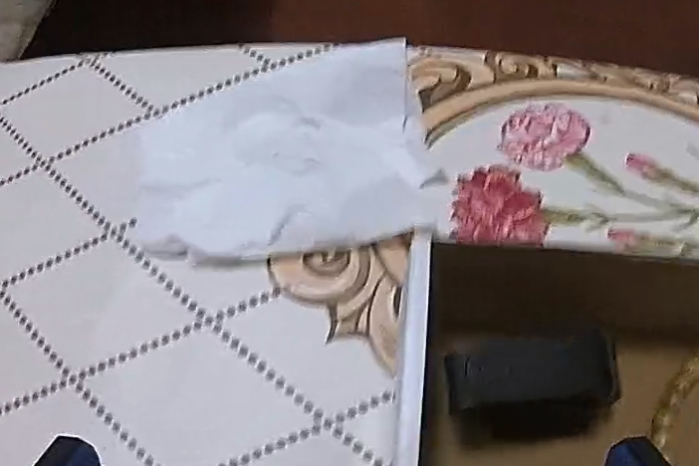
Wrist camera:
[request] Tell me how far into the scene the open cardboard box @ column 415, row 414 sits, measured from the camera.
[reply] 155 mm
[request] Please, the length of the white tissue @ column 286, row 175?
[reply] 133 mm
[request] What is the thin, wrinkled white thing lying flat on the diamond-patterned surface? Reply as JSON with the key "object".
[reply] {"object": "crumpled white tissue or paper"}
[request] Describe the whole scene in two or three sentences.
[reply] A crumpled white sheet lies on a pale surface decorated with dotted diamond lines, brown scrolls and pink and red flowers. At the lower right is an open box with a brown inside, holding a black object and part of something gold-coloured. Two dark gripper tips show at the bottom edge of the photo.
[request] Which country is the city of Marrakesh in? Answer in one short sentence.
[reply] Marrakesh is in Morocco.
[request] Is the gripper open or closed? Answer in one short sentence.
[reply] The gripper is open.
